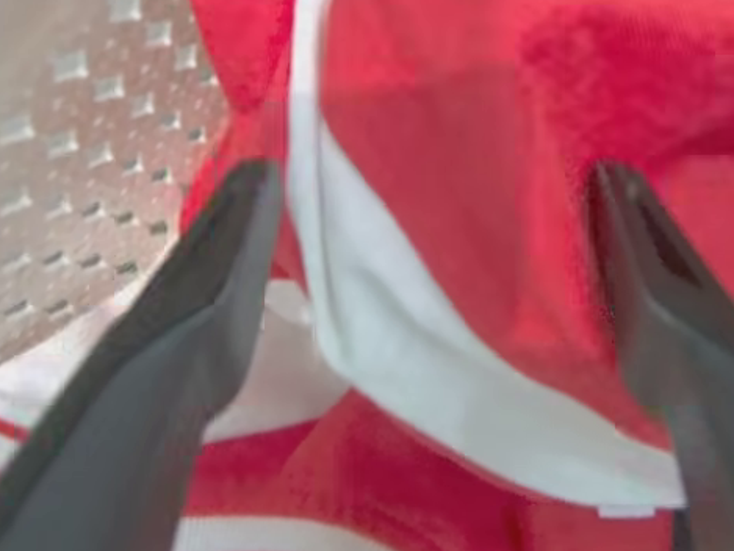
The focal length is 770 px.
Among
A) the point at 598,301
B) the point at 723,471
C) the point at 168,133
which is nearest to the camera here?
the point at 723,471

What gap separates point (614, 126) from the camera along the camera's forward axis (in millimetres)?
102

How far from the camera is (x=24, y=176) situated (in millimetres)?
134

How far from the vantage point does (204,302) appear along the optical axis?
8.1cm

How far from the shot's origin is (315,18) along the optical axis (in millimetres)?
108

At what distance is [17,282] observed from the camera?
0.521ft

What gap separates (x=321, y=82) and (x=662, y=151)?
0.050 meters

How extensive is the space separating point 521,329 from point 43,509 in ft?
0.188

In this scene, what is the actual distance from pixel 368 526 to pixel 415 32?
0.306 ft

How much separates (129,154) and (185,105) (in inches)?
0.59

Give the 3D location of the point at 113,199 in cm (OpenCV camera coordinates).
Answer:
(-5.3, -1.6, 16.6)

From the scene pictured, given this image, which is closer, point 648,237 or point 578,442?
point 648,237

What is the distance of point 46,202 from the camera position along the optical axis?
14.6cm

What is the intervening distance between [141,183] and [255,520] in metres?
0.072

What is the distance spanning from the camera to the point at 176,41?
0.134m

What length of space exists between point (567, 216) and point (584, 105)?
0.015 m

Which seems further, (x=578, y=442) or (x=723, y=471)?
(x=578, y=442)

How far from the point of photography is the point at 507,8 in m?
0.092

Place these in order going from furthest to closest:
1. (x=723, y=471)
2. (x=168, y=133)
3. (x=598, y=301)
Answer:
(x=168, y=133), (x=598, y=301), (x=723, y=471)

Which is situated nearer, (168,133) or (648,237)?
(648,237)

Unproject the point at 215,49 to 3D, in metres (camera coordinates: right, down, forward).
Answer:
(-0.024, -0.036, 0.120)

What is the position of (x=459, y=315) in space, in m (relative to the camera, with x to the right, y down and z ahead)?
(0.013, 0.005, 0.105)

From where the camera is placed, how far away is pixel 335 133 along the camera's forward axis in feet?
0.351
